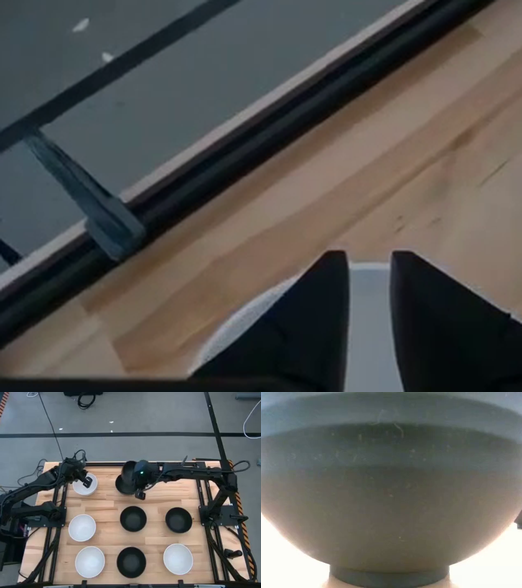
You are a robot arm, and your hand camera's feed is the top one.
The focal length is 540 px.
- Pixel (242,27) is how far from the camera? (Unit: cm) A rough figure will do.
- Approx. 156 cm.
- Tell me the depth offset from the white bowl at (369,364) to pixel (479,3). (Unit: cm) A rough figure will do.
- Approx. 8 cm.
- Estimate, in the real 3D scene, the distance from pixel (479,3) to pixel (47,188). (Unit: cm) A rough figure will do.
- Approx. 131 cm.
